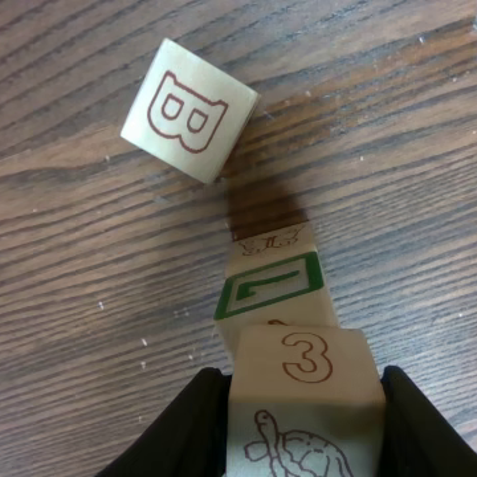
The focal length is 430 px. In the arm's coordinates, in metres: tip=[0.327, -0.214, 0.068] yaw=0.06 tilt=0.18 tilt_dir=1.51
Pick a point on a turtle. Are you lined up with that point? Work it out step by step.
Turtle: at (304, 456)
Where the gripper would land: (284, 391)
Error right in the image ≈ 0.004 m
Error up in the image ≈ -0.003 m
Image right, in the arm's axes = (cos(yaw), sin(yaw)) = (cos(0.06), sin(0.06)) = (0.998, 0.060)
Image up, in the arm's axes = (-sin(yaw), cos(yaw)) = (-0.060, 0.998)
Move = error right × image right + error up × image up = 0.004 × (0.998, 0.060) + (-0.003) × (-0.060, 0.998) = (0.004, -0.003) m
Goal = tip + move = (0.327, -0.214) + (0.004, -0.003) = (0.331, -0.217) m
Length of the move = √(0.004² + (-0.003)²) = 0.005 m
Lined up (within 0.02 m)? 0.005 < 0.02, so yes
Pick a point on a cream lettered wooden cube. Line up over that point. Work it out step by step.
Cream lettered wooden cube: at (195, 104)
Where the gripper would land: (284, 391)
Error right in the image ≈ -0.024 m
Error up in the image ≈ 0.063 m
Image right, in the arm's axes = (cos(yaw), sin(yaw)) = (cos(0.06), sin(0.06)) = (0.998, 0.060)
Image up, in the arm's axes = (-sin(yaw), cos(yaw)) = (-0.060, 0.998)
Move = error right × image right + error up × image up = -0.024 × (0.998, 0.060) + 0.063 × (-0.060, 0.998) = (-0.028, 0.061) m
Goal = tip + move = (0.327, -0.214) + (-0.028, 0.061) = (0.299, -0.153) m
Length of the move = √((-0.028)² + 0.061²) = 0.067 m
Lined up before the move (within 0.02 m)? 0.067 ≥ 0.02, so no
